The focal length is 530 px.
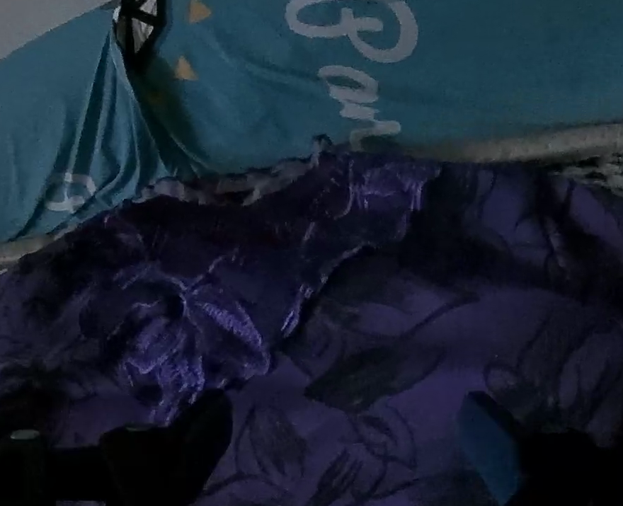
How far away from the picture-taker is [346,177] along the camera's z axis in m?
0.324

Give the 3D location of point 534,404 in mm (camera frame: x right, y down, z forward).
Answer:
(85, 58, 184)

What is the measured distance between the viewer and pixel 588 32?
279mm

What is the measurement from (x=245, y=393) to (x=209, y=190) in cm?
16.1

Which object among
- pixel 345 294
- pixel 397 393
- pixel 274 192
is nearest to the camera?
pixel 397 393

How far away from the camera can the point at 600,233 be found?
9.37 inches

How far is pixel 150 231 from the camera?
35.0 cm

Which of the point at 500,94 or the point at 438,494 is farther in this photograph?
the point at 500,94

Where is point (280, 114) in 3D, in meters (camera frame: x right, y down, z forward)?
(-0.022, -0.097, 0.360)

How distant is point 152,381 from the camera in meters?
0.279

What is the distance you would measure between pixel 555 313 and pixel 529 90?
0.553 feet

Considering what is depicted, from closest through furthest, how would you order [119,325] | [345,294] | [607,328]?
1. [607,328]
2. [345,294]
3. [119,325]

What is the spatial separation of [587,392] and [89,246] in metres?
0.324

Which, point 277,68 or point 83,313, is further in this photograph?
point 277,68

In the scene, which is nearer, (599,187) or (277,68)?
(599,187)

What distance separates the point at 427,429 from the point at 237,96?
0.862 ft

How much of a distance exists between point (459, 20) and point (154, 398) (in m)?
0.288

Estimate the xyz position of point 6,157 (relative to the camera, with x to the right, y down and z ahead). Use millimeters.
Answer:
(-296, -95, 447)

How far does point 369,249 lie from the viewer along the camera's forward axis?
0.900 ft

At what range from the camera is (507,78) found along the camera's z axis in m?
0.307

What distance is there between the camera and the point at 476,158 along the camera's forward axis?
318mm

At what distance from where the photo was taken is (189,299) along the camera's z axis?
289mm

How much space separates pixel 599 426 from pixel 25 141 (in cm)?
48.6
